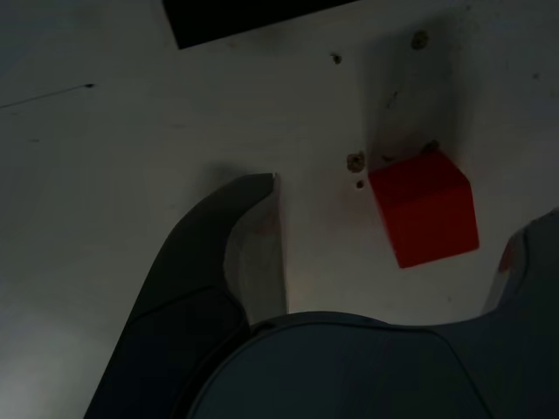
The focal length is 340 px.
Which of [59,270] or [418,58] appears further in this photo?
[59,270]

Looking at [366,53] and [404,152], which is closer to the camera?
[366,53]

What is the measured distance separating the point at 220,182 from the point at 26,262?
16.1 cm

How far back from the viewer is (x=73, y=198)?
21.0 centimetres

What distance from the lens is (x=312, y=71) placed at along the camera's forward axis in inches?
6.43

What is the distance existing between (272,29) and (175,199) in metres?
0.110

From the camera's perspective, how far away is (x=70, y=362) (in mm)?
302

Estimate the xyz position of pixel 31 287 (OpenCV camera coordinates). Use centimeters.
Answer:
(-18.4, 5.9, 25.4)

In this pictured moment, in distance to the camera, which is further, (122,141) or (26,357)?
(26,357)

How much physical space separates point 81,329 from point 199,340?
0.268m

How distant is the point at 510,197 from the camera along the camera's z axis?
0.633ft

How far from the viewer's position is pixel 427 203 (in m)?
0.151

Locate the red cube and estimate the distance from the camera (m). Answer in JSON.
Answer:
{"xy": [425, 209], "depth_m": 0.152}

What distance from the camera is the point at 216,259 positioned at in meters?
0.081

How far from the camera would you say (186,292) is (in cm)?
7.4

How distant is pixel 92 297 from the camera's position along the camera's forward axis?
256mm

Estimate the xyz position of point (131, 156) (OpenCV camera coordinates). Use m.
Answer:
(-0.083, -0.030, 0.193)

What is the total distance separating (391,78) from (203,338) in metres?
0.149
